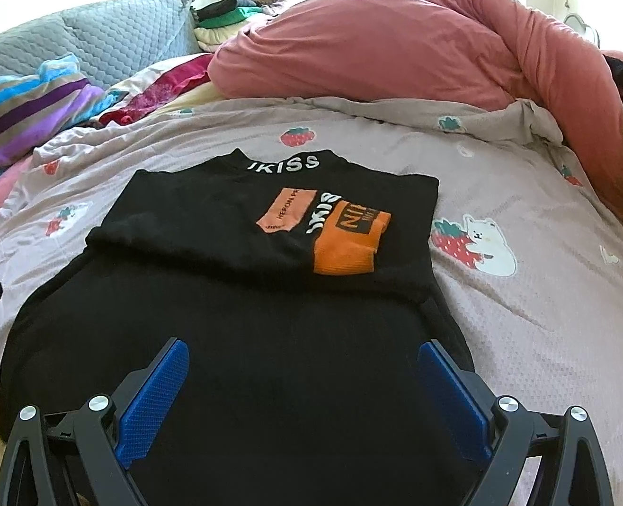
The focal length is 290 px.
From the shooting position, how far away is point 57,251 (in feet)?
0.92

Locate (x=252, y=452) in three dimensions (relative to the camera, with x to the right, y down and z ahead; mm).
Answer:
(-33, 112, 133)

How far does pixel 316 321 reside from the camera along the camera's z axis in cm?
20.5

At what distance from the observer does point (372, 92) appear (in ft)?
1.55

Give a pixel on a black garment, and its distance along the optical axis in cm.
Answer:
(258,330), 19.9 cm

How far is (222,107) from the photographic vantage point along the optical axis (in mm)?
572

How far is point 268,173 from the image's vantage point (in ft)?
1.19

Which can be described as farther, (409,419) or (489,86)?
(489,86)

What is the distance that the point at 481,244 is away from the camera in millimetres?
261

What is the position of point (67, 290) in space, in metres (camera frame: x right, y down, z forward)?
(-0.250, 0.037, 0.219)

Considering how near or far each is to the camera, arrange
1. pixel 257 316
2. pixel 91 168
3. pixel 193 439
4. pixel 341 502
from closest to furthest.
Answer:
pixel 341 502
pixel 193 439
pixel 257 316
pixel 91 168

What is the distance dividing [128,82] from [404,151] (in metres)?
1.02

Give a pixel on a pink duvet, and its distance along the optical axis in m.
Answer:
(400, 41), 0.398 m

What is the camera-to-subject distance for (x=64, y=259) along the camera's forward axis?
0.871ft

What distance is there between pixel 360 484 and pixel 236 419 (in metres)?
0.08

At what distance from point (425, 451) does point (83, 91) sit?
3.642ft

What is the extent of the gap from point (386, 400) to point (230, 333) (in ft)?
0.38

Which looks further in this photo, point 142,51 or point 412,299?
point 142,51

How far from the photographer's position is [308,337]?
0.19 metres
